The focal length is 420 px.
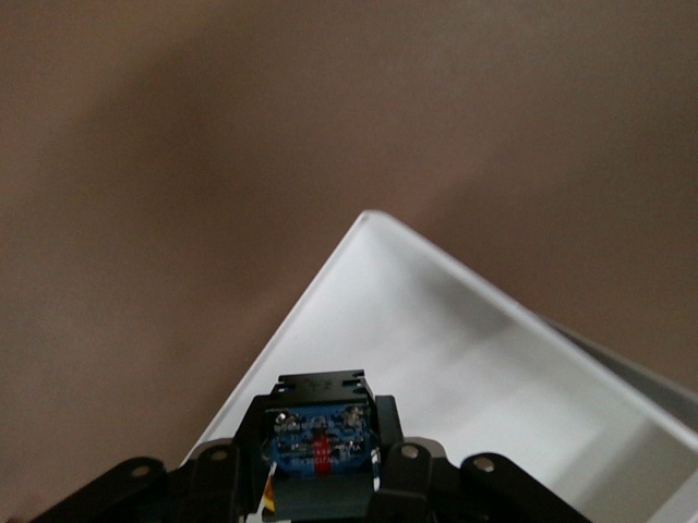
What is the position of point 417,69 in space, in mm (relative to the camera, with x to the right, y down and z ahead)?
(55, -163, 352)

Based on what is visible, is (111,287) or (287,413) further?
(111,287)

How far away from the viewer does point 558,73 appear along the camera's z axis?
0.354 meters

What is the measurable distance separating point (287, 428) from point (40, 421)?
0.384 m

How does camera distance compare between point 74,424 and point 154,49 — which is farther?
point 74,424

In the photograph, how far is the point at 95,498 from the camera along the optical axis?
3.82 inches

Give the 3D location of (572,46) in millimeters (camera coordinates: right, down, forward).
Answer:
(185, -183, 351)

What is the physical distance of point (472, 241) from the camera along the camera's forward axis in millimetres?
374

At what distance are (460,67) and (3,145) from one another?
39.3cm

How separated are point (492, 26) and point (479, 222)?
163 mm

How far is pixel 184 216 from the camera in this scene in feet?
1.201

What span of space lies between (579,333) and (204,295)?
13.54 inches

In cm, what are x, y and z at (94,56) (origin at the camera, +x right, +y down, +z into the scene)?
(-21.3, -17.2, 34.6)

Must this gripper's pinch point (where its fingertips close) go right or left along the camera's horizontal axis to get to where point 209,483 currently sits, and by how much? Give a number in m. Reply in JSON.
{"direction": "left", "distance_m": 0.023}

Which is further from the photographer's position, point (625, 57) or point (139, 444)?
point (139, 444)

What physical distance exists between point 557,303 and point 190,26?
0.397m

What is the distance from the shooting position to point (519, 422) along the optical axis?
0.312 metres

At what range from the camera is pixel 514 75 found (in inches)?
13.94

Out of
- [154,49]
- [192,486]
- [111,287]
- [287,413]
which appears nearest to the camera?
[192,486]

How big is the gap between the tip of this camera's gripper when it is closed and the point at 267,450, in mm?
30

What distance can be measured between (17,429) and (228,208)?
0.959 feet

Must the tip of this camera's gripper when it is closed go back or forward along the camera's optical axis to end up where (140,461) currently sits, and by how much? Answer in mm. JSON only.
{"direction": "back", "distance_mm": 54}

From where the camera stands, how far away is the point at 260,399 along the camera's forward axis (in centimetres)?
15.4

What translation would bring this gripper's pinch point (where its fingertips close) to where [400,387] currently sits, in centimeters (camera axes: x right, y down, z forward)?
(4.8, 3.3, 15.1)

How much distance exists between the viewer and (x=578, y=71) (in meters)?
0.354

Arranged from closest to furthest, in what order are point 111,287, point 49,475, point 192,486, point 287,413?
point 192,486, point 287,413, point 111,287, point 49,475

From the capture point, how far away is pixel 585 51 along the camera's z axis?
0.352 m
